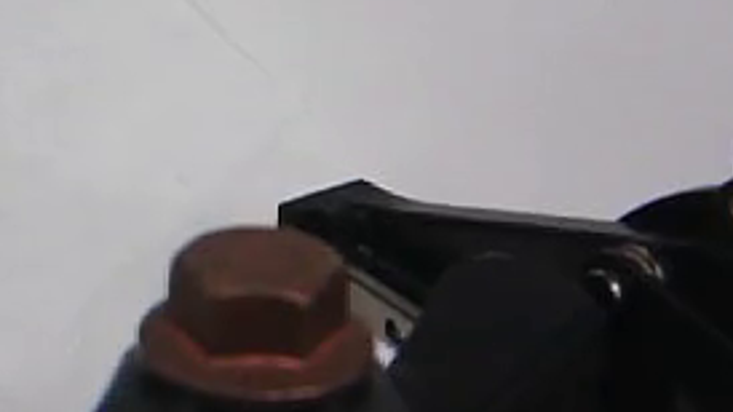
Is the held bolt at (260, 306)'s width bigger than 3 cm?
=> no
